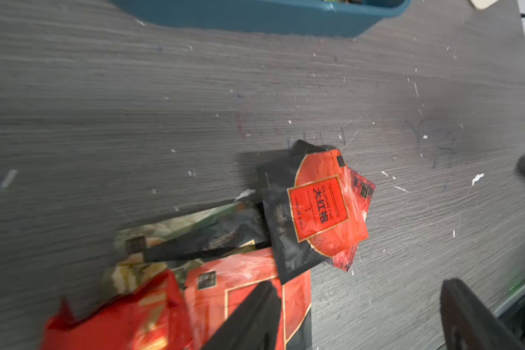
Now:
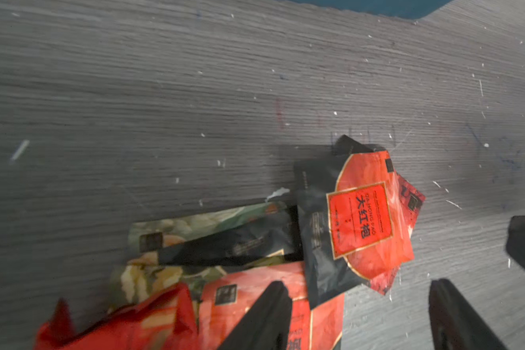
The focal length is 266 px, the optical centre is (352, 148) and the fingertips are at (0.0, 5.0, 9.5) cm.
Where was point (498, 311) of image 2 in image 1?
[448, 275]
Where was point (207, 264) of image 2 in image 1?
[187, 258]
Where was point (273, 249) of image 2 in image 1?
[245, 240]
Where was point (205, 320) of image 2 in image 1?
[191, 303]
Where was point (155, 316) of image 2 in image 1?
[149, 296]
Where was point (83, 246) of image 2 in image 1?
[75, 254]
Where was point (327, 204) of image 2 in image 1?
[288, 198]
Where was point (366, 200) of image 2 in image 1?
[322, 191]
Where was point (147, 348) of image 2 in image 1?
[146, 320]
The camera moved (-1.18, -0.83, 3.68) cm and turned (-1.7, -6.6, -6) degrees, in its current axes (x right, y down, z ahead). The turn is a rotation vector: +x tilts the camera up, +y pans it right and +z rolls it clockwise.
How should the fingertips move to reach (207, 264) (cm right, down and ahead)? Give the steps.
Match in image 1: (187, 258)
Lens distortion: small
Corrected for the turn = (187, 258) rotated by (1.7, 6.6, 6) degrees = (219, 227)
Disparity in y = 227 - 264 = -37 px
Pixels from centre = 227 - 148 = 79 px
Depth = (focal length * move down - pixels from centre * move ahead) / disparity = (266 * (-0.83) - 79 * 3.68) / (-37) = (-220.78 - 290.72) / (-37) = -511.5 / (-37) = 13.8 cm
Right of the camera ~ -7.6 cm
Down from the camera ~ 5.7 cm
Offset = (right, down, depth) - fingertips = (-7.6, 5.7, 13.8) - (0.0, 5.0, 9.5) = (-7.6, 0.7, 4.3) cm
Between the fingers? no
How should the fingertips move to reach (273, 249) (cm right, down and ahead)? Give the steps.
Match in image 1: (245, 240)
Lens distortion: small
Corrected for the turn = (245, 240) rotated by (1.7, 6.6, 6) degrees = (272, 218)
Disparity in y = 218 - 249 = -31 px
Pixels from centre = 218 - 148 = 70 px
Depth = (focal length * move down - pixels from centre * move ahead) / disparity = (266 * (-0.83) - 70 * 3.68) / (-31) = (-220.78 - 257.6) / (-31) = -478.38 / (-31) = 15.4 cm
Right of the camera ~ -4.6 cm
Down from the camera ~ 5.6 cm
Offset = (right, down, depth) - fingertips = (-4.6, 5.6, 15.4) - (0.0, 5.0, 9.5) = (-4.6, 0.6, 5.9) cm
Between the fingers? no
